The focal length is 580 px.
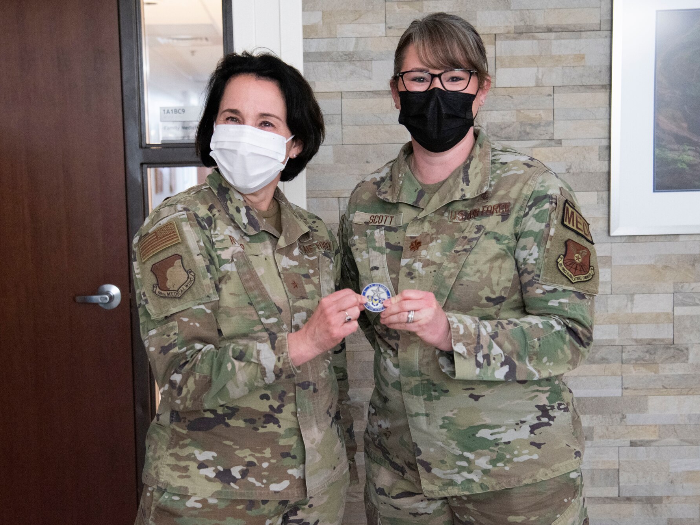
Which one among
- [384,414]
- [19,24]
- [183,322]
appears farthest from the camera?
[19,24]

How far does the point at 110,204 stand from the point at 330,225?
0.79 metres

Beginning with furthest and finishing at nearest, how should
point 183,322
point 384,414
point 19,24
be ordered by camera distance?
point 19,24
point 384,414
point 183,322

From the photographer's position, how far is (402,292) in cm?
116

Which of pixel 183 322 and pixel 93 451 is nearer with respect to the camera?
pixel 183 322

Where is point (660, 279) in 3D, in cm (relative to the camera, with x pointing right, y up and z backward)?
(107, -6, -204)

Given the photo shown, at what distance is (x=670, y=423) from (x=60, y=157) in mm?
2357

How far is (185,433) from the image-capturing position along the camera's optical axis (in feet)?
4.18

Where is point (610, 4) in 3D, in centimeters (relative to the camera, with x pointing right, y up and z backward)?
(88, 87, -199)

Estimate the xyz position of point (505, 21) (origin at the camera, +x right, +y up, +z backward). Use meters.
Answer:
(0.53, 0.82, -1.99)

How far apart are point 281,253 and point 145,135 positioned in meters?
0.98

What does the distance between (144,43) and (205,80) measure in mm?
246

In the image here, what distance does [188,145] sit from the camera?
81.6 inches

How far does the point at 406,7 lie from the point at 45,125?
1.33m

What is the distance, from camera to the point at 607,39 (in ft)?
6.55

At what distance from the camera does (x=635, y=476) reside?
2.09 m

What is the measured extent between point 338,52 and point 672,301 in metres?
1.45

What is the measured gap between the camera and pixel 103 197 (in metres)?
2.05

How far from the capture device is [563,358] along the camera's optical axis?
4.10 feet

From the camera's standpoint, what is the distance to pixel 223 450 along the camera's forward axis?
127 cm

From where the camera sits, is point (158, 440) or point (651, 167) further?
point (651, 167)

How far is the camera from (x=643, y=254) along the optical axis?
2034mm

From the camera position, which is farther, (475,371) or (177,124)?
(177,124)
